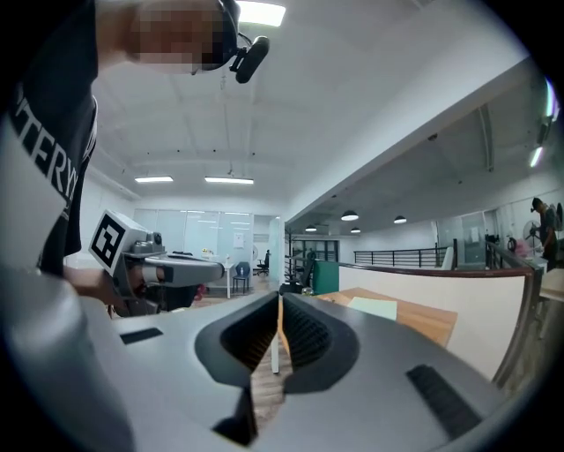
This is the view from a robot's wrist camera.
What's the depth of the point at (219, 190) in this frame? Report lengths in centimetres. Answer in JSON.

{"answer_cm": 404.2}

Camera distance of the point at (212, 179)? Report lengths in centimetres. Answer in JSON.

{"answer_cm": 287.5}

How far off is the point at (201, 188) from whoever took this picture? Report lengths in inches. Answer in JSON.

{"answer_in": 153.3}

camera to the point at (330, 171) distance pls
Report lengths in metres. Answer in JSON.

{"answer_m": 2.065}

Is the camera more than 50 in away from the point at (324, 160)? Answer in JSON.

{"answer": true}

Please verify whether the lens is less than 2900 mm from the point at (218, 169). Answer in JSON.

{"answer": false}

